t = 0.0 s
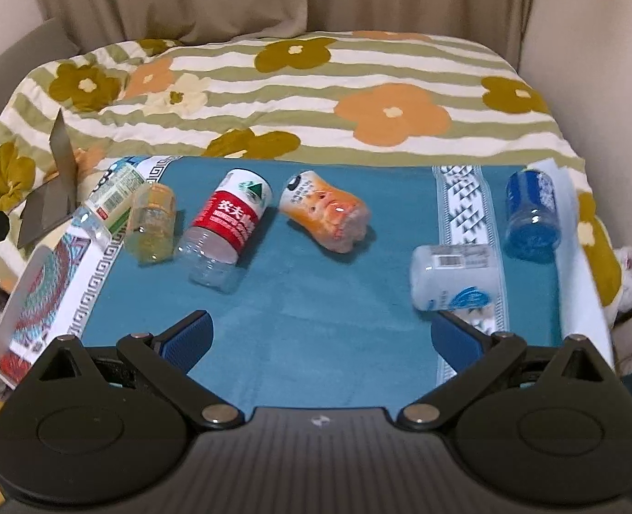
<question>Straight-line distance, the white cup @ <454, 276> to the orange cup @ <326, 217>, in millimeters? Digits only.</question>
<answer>131</answer>
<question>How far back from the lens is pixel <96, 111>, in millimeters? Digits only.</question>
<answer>973</answer>
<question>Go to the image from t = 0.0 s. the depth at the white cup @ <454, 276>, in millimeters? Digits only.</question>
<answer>272</answer>
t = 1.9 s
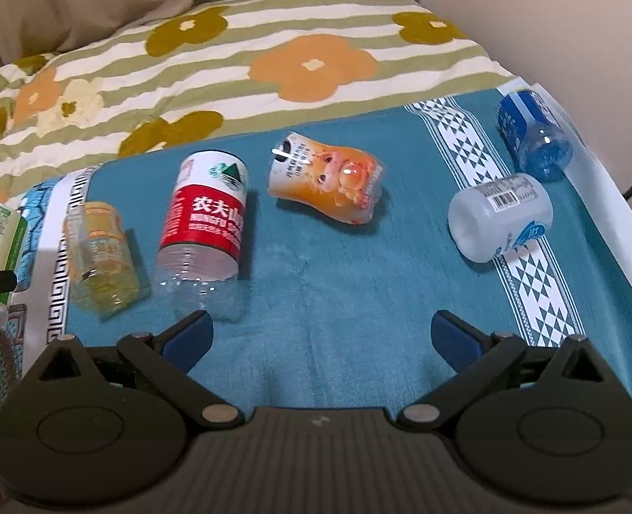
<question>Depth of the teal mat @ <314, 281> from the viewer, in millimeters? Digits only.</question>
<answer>267</answer>
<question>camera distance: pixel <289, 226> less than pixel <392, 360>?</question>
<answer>Nope.</answer>
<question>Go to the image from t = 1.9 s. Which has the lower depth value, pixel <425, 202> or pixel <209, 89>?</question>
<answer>pixel <425, 202></answer>
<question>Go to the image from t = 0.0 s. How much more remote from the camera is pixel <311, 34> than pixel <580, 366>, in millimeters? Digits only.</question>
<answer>1011</answer>
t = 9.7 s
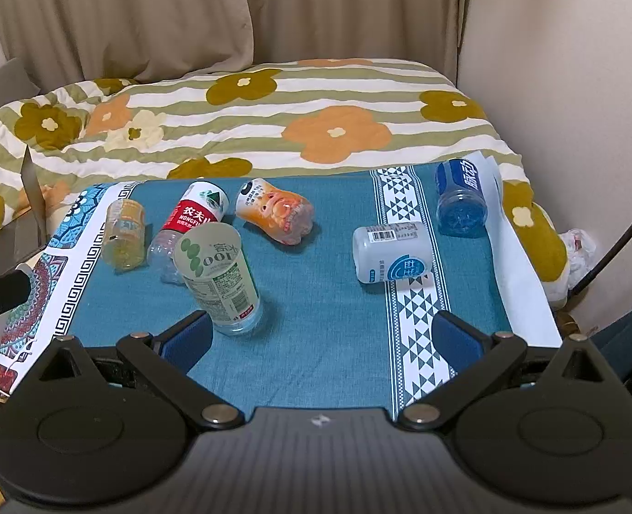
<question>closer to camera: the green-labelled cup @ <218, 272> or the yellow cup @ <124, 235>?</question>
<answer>green-labelled cup</answer>
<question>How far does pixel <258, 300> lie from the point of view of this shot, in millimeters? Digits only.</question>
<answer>343</answer>
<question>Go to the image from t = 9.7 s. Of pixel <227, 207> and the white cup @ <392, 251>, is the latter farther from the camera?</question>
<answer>Nope.</answer>
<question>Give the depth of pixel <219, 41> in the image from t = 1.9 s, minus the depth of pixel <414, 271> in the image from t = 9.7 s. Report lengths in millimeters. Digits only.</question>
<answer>413</answer>
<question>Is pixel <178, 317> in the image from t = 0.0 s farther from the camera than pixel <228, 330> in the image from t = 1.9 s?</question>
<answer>Yep.</answer>
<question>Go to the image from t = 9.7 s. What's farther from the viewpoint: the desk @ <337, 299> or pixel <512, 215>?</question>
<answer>pixel <512, 215></answer>
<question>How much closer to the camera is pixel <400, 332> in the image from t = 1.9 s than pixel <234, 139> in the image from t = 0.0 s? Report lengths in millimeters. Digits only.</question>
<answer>546</answer>
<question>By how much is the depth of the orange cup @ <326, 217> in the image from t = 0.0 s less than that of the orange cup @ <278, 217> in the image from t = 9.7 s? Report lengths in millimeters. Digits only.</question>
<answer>51</answer>
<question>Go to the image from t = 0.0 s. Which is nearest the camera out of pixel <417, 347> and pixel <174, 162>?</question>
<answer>pixel <417, 347></answer>
